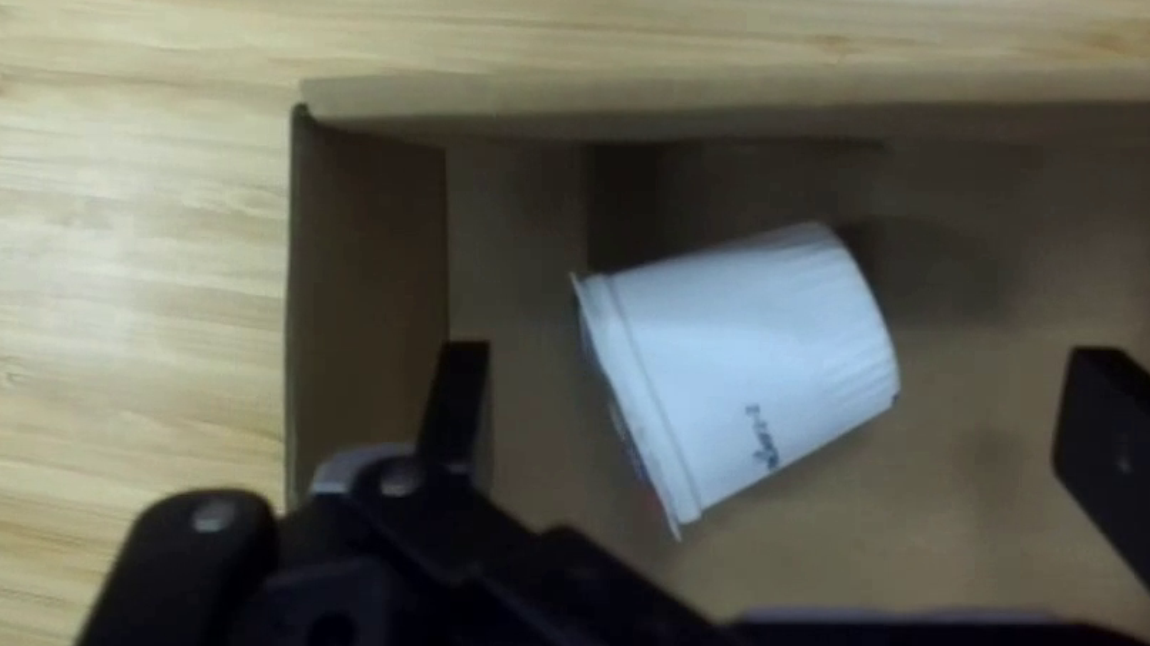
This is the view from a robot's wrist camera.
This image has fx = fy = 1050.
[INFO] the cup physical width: 47 millimetres
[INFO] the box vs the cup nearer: The box
